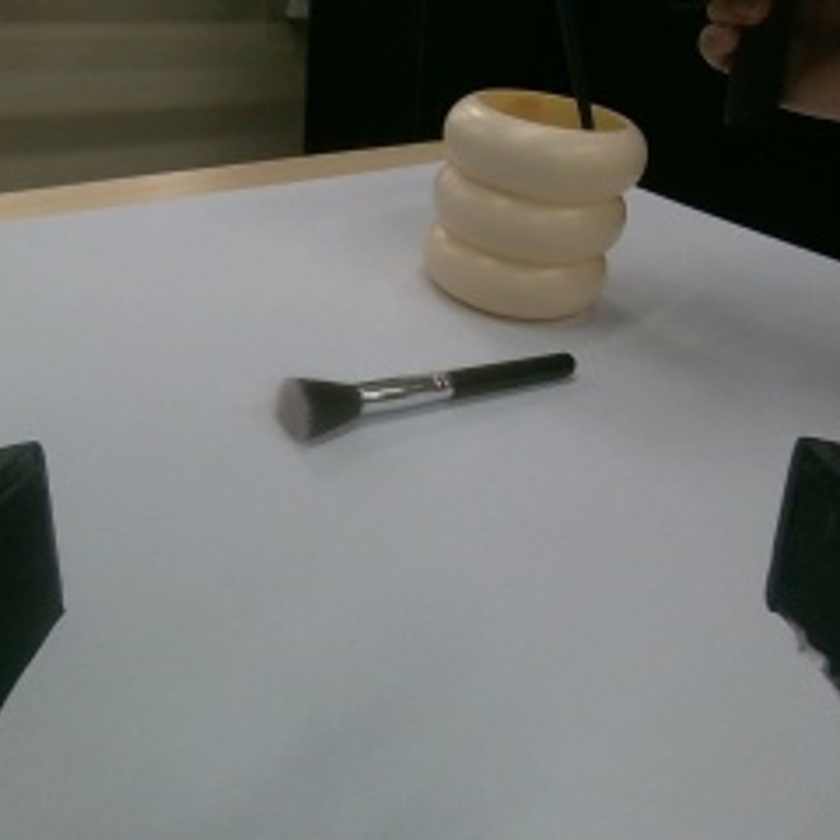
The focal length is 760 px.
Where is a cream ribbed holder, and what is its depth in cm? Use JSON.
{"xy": [533, 183], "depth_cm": 35.9}
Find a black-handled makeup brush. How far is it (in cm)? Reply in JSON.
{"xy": [323, 407], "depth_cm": 29.1}
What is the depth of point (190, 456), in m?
0.279
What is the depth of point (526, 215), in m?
0.369
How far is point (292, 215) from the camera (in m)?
0.493
